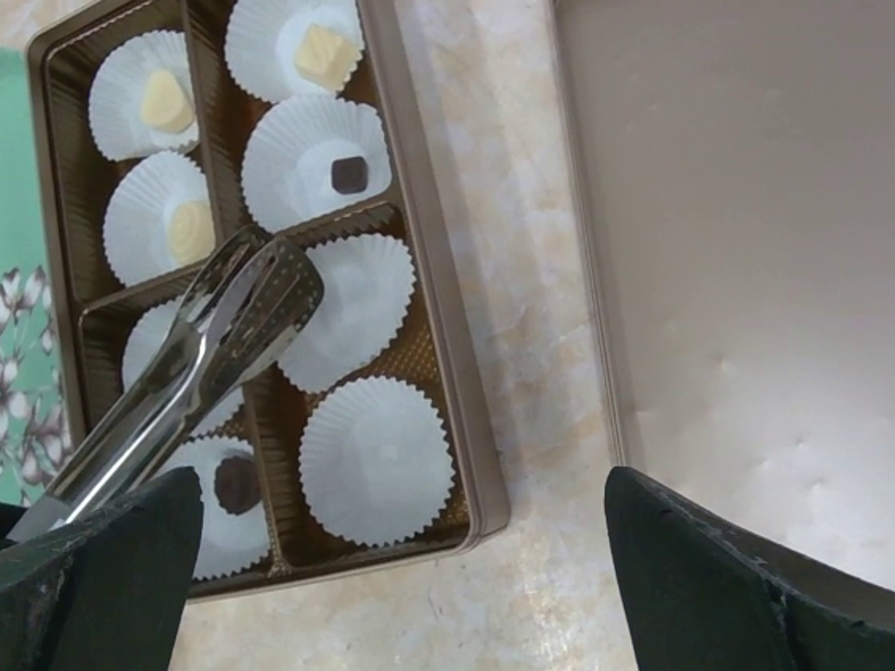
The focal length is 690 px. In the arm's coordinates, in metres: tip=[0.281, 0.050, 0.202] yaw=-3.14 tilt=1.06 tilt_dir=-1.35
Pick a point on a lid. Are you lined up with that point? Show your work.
Lid: pixel (833, 149)
Spot straight below the gripper: (547, 484)
Offset right in the image ≈ 0.128 m
Offset up in the image ≈ 0.145 m
Image right, in the arm's axes = (cos(yaw), sin(yaw)) = (cos(-3.14), sin(-3.14)) = (-1.000, -0.002)
Image up, in the arm's axes = (-sin(yaw), cos(yaw)) = (0.002, -1.000)
Move = offset right × image right + offset up × image up = 0.128 × (-1.000, -0.002) + 0.145 × (0.002, -1.000) = (-0.128, -0.145) m
Goal = tip + move = (0.281, 0.050) + (-0.128, -0.145) = (0.153, -0.095) m
Distance to move = √((-0.128)² + (-0.145)²) = 0.193 m
Lined up (within 0.02 m)? 0.193 ≥ 0.02, so no
